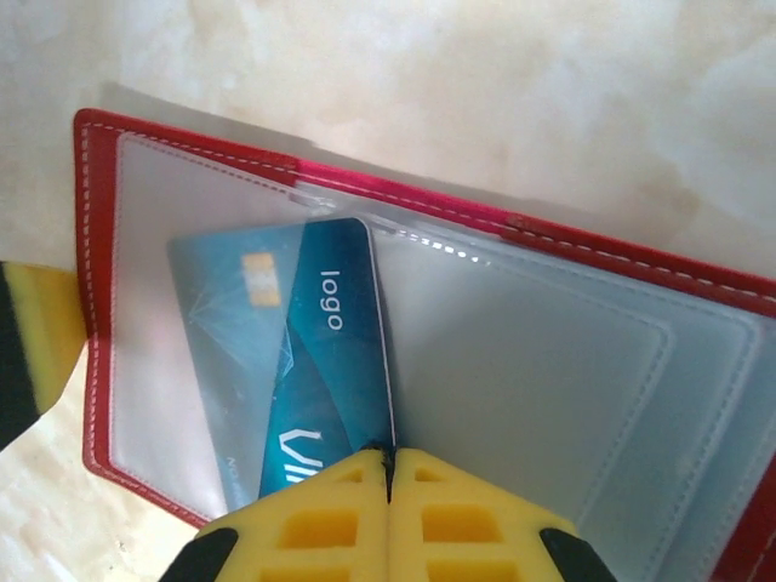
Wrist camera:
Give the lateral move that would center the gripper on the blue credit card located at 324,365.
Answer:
Seen from the wrist camera, the blue credit card located at 324,365 is offset from the fingertips by 1.4 cm to the left.
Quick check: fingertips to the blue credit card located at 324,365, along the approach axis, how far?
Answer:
Ignoring sideways offset, the blue credit card located at 324,365 is ahead of the fingertips along the approach axis by 1.6 cm.
